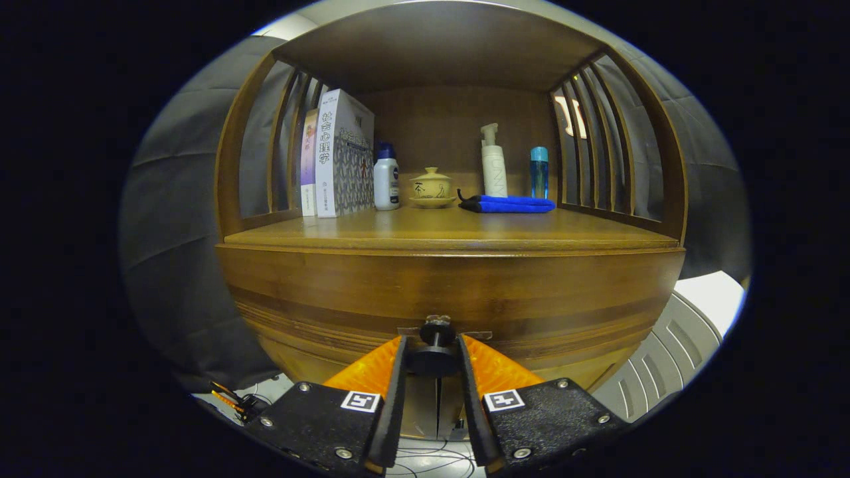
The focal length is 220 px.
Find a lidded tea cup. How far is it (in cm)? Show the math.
Location: (431, 188)
Edges: (412, 187), (450, 187)
Apparent size = 450 - 412 = 38 px
Actual size ≈ 6.5 cm
Distance from the camera = focal length * actual size / apparent size = 220 * 6.5 / 38 = 37.6 cm
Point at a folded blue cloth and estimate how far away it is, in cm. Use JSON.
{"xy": [508, 204], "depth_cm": 30.4}
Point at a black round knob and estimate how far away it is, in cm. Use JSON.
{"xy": [433, 356], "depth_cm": 12.3}
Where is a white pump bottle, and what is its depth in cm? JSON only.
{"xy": [493, 162], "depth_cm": 36.3}
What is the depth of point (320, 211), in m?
0.293
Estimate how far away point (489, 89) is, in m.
0.382
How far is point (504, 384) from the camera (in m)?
0.081
